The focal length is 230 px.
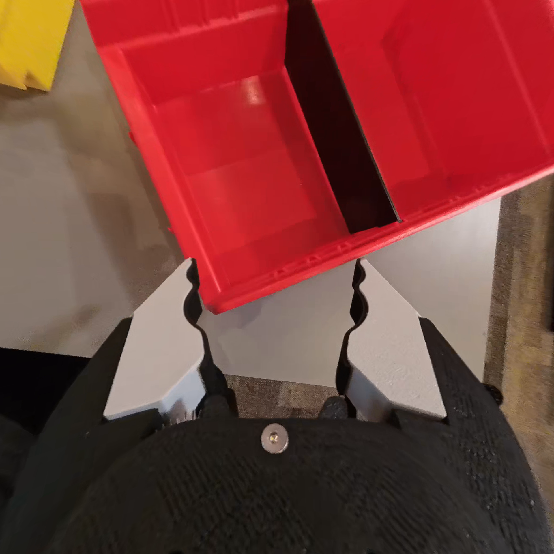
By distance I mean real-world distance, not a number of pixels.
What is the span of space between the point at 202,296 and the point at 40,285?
0.529 feet

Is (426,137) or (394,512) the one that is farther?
(426,137)

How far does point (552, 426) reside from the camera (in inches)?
42.17

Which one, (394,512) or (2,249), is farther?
(2,249)

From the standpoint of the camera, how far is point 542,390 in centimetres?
107.4

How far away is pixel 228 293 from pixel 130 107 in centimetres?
14.8

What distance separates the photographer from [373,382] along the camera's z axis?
65 mm

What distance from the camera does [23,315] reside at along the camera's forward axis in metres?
0.20

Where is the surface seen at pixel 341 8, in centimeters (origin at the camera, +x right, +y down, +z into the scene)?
(5.6, -23.1, 20.0)

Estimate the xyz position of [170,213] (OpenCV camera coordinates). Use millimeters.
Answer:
(-75, -45, 164)

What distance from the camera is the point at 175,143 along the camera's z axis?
21.7 centimetres

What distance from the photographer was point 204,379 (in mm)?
72

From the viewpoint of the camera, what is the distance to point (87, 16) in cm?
14.4

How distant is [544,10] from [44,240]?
418 millimetres

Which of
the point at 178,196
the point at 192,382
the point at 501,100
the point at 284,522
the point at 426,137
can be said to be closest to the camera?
the point at 284,522

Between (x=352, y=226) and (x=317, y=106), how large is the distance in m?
0.11

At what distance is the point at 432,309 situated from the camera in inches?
9.75
